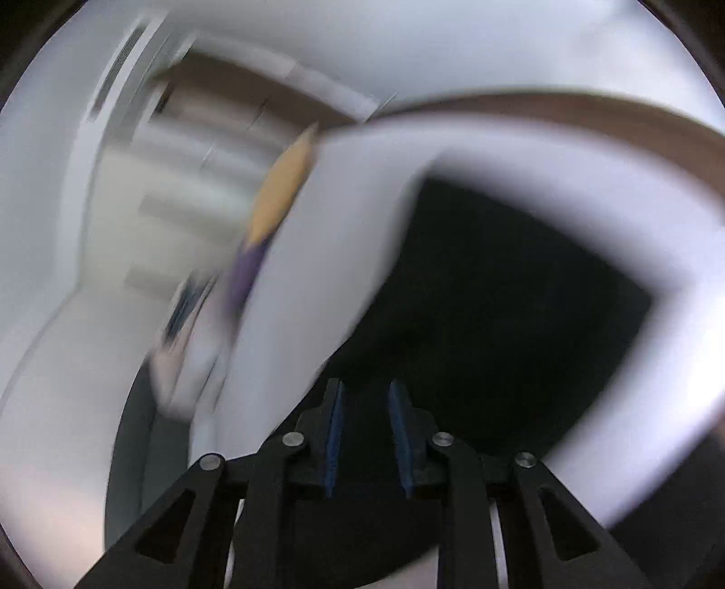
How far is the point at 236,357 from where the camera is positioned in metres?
1.089

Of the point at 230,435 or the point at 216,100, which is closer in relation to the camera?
the point at 230,435

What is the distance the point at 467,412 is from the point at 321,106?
3366mm

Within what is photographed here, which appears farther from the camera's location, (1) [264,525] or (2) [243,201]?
(2) [243,201]

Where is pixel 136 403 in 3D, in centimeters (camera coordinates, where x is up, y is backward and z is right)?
(-70.9, -152.7, -174.4)

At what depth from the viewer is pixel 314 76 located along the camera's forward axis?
223.0 cm

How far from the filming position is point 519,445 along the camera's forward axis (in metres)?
0.128

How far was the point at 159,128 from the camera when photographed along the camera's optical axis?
7.012 ft

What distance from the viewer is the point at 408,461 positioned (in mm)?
75

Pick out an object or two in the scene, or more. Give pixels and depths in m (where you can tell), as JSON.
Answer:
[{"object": "dark pants", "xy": [490, 308]}, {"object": "yellow cushion", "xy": [283, 190], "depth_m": 1.003}]

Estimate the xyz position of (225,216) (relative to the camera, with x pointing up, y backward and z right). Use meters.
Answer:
(0.980, -2.502, -1.410)

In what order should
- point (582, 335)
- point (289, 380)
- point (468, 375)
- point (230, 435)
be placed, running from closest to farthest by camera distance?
point (582, 335)
point (468, 375)
point (289, 380)
point (230, 435)

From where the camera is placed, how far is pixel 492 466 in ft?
0.236

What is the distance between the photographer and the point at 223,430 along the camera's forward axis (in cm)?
99.5

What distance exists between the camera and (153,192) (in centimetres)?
208.7

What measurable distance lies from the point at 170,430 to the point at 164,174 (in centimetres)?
242.3

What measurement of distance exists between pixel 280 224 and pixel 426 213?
0.959 m

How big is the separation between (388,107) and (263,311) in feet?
8.597
